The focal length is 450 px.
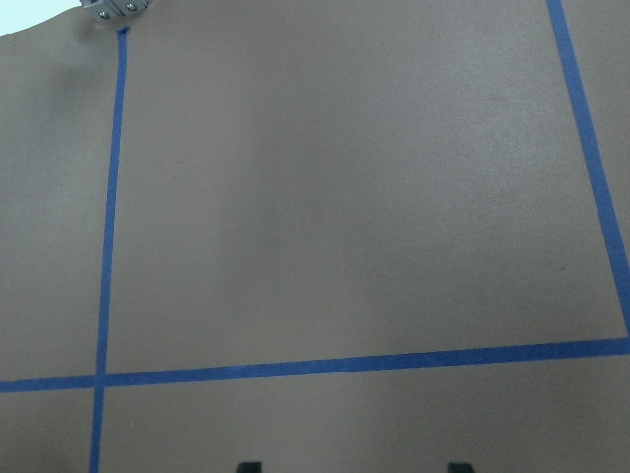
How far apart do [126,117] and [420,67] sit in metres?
0.284

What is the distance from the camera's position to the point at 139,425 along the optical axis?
35.9 centimetres

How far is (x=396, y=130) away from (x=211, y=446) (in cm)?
28.0

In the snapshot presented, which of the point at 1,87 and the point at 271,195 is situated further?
the point at 1,87

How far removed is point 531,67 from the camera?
342mm

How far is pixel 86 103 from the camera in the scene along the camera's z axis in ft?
1.541

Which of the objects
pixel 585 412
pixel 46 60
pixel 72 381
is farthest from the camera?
pixel 46 60

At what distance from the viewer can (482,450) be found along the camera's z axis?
0.940 feet

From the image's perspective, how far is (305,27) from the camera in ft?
1.357

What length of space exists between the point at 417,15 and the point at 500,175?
16.0 centimetres

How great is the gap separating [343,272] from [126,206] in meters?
0.217

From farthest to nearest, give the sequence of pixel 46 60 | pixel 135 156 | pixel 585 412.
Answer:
1. pixel 46 60
2. pixel 135 156
3. pixel 585 412

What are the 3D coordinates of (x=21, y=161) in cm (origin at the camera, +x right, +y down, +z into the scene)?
(-30.9, -7.7, 47.6)

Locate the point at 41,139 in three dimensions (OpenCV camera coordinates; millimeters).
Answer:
(-286, -100, 475)

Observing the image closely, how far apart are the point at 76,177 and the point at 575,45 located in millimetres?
450

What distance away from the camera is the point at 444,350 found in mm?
308

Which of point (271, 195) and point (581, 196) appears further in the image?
point (271, 195)

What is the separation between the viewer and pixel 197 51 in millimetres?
444

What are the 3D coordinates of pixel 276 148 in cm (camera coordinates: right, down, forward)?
(-3.3, -7.4, 38.9)

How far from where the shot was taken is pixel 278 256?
14.25 inches

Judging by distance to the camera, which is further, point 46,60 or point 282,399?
point 46,60

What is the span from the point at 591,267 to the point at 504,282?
0.054 meters

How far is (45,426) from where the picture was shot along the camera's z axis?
383 mm
